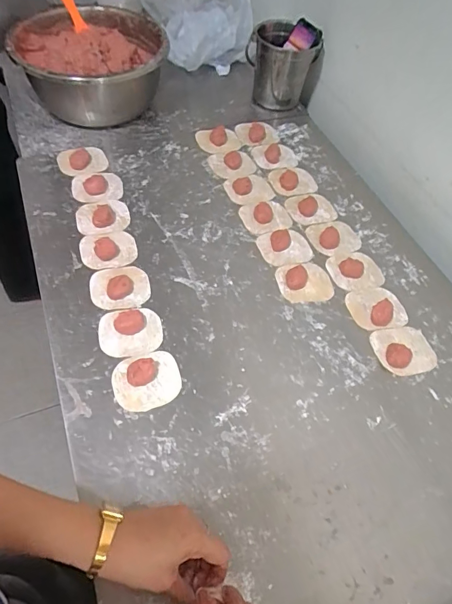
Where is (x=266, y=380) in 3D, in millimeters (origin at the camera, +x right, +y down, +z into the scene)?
(53, 102, 537)

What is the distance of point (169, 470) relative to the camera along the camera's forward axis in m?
0.466

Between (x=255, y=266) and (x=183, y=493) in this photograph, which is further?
(x=255, y=266)

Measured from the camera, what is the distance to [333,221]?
2.329 ft

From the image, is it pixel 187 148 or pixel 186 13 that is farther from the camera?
pixel 186 13

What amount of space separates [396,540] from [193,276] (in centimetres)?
41.8

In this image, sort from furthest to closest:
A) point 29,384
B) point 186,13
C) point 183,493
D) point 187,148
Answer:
point 29,384
point 186,13
point 187,148
point 183,493

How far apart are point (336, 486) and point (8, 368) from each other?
128.0cm

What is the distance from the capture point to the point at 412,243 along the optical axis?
697mm

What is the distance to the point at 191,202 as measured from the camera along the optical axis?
71.4cm

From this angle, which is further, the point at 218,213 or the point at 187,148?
the point at 187,148

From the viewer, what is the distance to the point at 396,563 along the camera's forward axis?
0.433 m

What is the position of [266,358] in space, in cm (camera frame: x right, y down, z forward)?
(5.5, 7.6, 55.4)

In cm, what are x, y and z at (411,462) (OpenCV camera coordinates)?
(22.2, 19.1, 49.3)

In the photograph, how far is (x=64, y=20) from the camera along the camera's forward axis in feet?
2.616

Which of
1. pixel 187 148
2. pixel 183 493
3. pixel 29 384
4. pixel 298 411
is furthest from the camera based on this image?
pixel 29 384

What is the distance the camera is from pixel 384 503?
1.517 feet

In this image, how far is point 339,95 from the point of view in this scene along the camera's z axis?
0.862 m

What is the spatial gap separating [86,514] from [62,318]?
28.6 cm

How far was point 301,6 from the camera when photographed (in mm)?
860

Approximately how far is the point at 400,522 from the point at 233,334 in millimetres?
293

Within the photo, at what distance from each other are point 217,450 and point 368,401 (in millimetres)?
207

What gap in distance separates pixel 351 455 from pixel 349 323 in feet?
0.611
